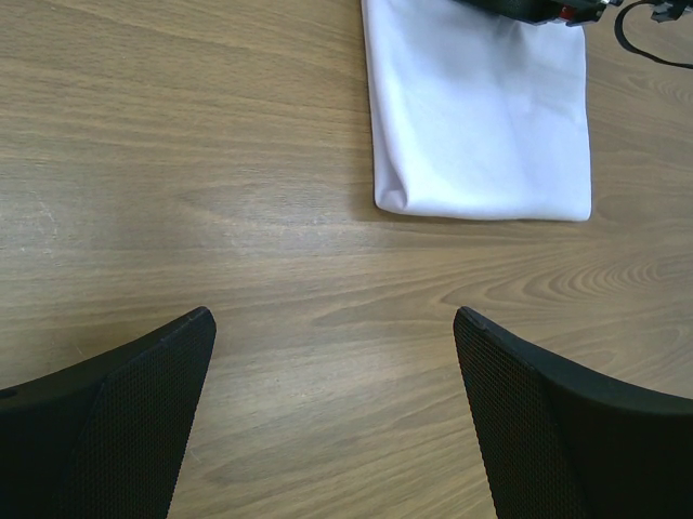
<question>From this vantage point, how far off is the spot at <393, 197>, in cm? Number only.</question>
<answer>24.5</answer>
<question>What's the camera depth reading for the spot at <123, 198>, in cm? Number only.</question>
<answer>18.8</answer>
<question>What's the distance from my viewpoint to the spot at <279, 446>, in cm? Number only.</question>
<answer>22.3</answer>
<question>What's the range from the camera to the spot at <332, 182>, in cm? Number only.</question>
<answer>24.7</answer>
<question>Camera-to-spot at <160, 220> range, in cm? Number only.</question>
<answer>19.6</answer>
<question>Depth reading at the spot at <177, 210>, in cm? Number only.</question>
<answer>20.0</answer>
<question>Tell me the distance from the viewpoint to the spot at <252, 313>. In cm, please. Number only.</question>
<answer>21.8</answer>
